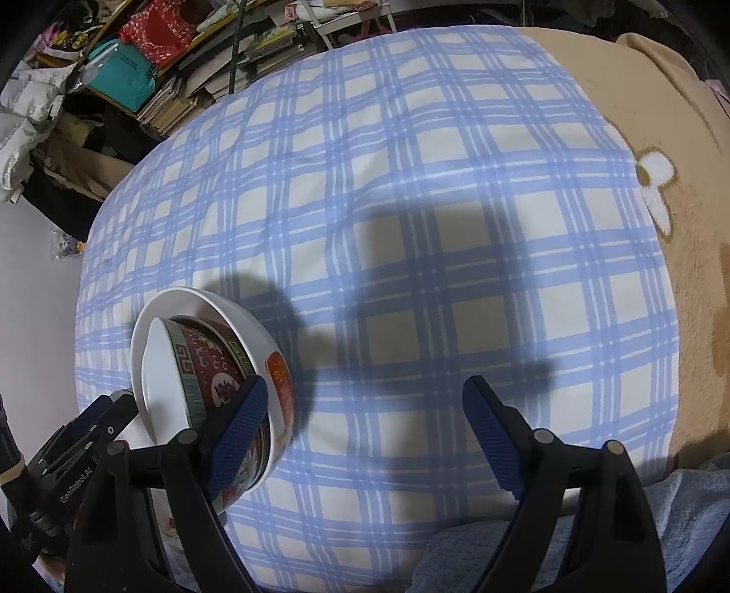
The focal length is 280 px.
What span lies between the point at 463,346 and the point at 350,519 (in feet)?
0.45

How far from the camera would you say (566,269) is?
0.13 m

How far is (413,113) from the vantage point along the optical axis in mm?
168

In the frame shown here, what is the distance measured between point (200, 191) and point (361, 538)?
33.2cm

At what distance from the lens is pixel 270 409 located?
0.12m

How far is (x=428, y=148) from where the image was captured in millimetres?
159

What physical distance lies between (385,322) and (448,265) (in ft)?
0.15

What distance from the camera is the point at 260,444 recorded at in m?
0.12

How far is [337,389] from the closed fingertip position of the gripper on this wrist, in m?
0.04

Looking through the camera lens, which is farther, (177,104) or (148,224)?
(177,104)

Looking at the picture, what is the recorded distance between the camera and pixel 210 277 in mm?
203

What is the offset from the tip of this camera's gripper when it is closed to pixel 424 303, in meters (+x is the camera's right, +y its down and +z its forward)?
(0.032, -0.036, 0.023)

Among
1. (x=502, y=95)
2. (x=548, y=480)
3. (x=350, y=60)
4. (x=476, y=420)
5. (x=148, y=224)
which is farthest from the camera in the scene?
(x=148, y=224)

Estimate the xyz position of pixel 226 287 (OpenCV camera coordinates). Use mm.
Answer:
(-106, -11, 198)

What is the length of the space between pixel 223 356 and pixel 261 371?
0.068ft

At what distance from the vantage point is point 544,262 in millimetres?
132

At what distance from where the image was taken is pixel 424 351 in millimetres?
149

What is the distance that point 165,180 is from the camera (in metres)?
0.26

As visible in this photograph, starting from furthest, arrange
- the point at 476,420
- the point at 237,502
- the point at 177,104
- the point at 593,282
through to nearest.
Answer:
the point at 177,104, the point at 237,502, the point at 593,282, the point at 476,420

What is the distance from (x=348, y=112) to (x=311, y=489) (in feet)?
0.94

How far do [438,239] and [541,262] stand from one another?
61 mm

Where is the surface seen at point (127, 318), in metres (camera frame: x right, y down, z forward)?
(-0.273, 0.018, 0.238)

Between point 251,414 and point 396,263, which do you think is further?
point 396,263

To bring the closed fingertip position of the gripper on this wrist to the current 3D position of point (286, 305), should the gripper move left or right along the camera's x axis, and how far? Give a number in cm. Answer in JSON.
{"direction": "left", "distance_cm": 5.2}

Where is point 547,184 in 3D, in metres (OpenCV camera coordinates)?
(0.111, -0.071, 0.133)

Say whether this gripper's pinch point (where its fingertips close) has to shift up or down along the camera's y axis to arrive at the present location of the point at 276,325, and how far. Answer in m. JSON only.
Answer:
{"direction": "up", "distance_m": 0.021}

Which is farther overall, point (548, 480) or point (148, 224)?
point (148, 224)
